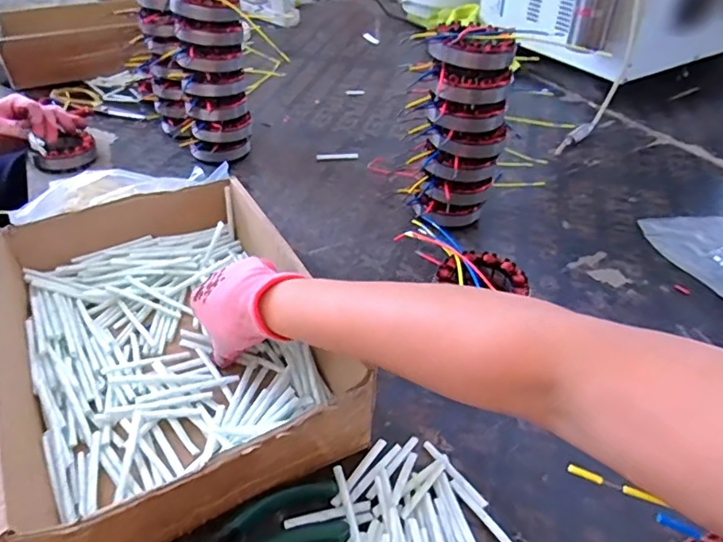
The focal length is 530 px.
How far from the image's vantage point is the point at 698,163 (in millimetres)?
784

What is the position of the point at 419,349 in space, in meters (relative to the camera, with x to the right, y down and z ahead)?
(0.033, 0.044, 0.310)

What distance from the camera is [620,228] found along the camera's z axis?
2.212 feet

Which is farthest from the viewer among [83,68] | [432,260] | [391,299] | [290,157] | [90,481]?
[83,68]

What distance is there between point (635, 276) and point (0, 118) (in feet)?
2.76

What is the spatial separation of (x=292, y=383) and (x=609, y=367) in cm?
27.5

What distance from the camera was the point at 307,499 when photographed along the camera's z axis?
39.7 cm

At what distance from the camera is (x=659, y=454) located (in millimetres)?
233

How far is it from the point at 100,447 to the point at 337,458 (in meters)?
0.18

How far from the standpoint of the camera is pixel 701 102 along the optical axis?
0.96 metres

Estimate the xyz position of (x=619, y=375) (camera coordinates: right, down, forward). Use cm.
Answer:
(11.6, 4.7, 25.0)

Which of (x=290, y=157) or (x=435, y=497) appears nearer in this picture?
(x=435, y=497)

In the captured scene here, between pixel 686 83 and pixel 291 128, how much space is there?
2.485ft

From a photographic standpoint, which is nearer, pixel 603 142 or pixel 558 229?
pixel 558 229

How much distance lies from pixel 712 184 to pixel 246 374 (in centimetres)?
67.5

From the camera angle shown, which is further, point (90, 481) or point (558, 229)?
point (558, 229)

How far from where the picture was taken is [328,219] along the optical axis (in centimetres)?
66.9

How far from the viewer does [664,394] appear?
0.786 ft

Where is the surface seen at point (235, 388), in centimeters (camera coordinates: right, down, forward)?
(-11.0, 10.0, 45.9)

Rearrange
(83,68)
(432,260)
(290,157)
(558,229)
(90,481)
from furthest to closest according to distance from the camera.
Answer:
(83,68), (290,157), (558,229), (432,260), (90,481)

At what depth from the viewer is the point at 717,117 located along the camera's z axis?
3.024ft

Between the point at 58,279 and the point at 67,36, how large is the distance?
62.3 cm

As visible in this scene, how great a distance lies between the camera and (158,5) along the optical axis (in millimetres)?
689
